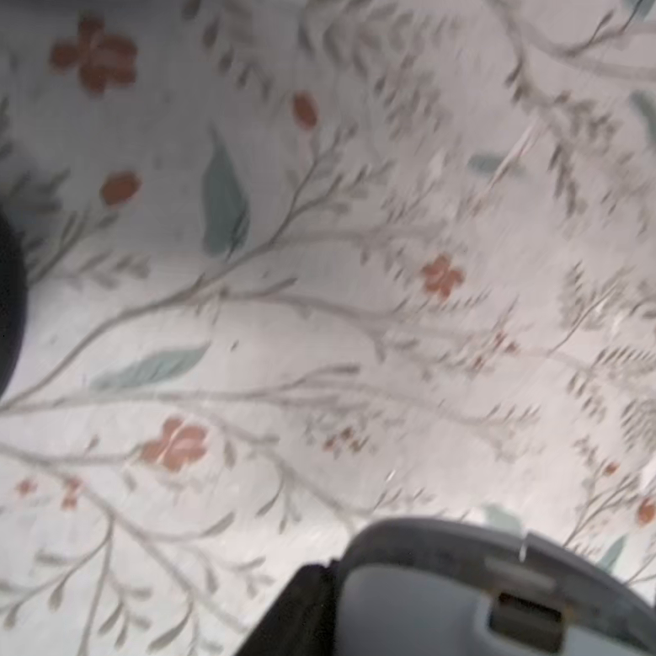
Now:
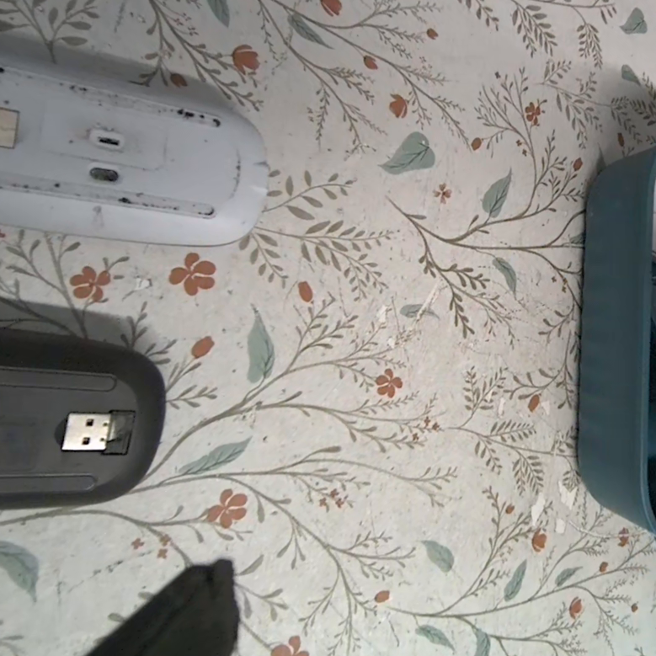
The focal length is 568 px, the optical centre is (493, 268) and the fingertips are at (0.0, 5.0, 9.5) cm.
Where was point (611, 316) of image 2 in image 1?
out of view
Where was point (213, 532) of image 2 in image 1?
[153, 477]
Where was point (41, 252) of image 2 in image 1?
out of view
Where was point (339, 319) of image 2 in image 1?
[364, 165]
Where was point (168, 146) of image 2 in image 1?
out of view
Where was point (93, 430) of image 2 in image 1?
out of view
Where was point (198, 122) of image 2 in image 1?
out of view
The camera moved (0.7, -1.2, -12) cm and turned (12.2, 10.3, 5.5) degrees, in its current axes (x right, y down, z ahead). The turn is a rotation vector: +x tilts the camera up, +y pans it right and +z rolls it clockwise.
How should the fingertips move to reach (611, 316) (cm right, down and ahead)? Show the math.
Match in image 1: out of view, so can't triangulate
Depth ≈ 34.3 cm
Right of the camera ≈ 7.1 cm
Down from the camera ≈ 2.7 cm
From the fingertips = (right, down, depth) − fingertips = (7.1, 2.7, 34.3) − (0.0, 5.0, 9.5) = (7.1, -2.3, 24.8) cm
Between the fingers? no
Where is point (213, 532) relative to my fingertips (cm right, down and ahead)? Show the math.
Match in image 1: (153, 477)
Lens distortion: small
Without the rotation = (153, 477) rotated by (-12.2, -10.3, -5.5) degrees = (-28, 723)
Parallax in x = -28 − 213 = -241 px
Pixels from centre = -28 − 493 = -521 px
Depth = (focal length × move right − pixels from centre × move ahead) / parallax = (568 × 0.7 − (-521) × (-12)) / (-241) = (397.6 − 6252) / (-241) = -5854.4 / (-241) = 24.3 cm
Right of the camera ≈ -12.0 cm
Down from the camera ≈ 10.6 cm
From the fingertips = (right, down, depth) − fingertips = (-12.0, 10.6, 24.3) − (0.0, 5.0, 9.5) = (-12.0, 5.6, 14.8) cm
Between the fingers? no
